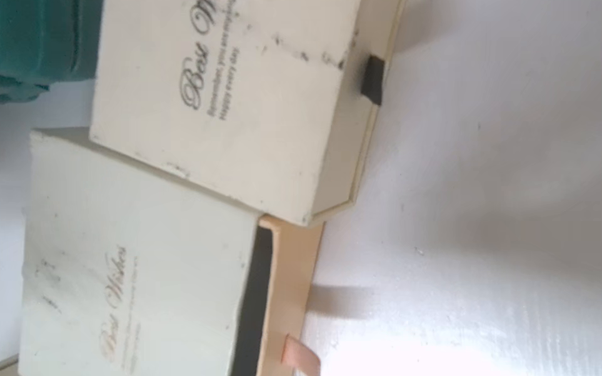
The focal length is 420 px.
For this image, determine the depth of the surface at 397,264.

Estimated at 5.2 in.

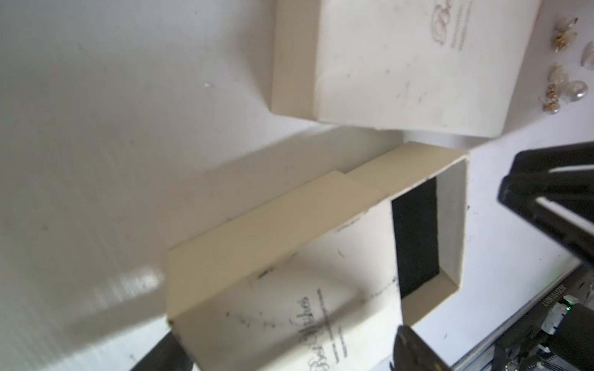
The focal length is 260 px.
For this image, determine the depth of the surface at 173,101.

Estimated at 3.2 in.

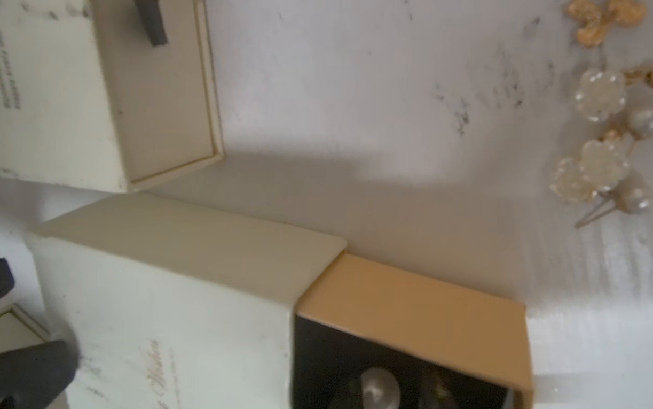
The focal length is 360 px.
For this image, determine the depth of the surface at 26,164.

Estimated at 4.3 in.

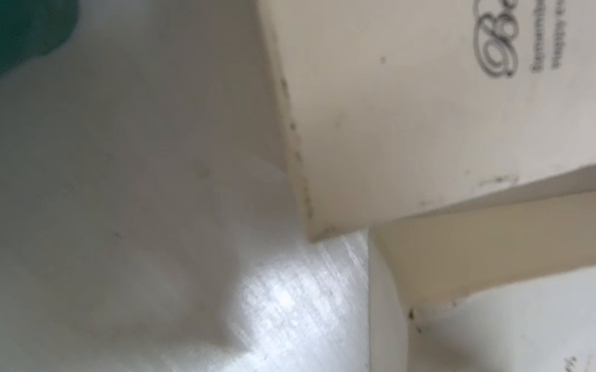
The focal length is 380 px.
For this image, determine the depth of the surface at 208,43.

Estimated at 3.4 in.

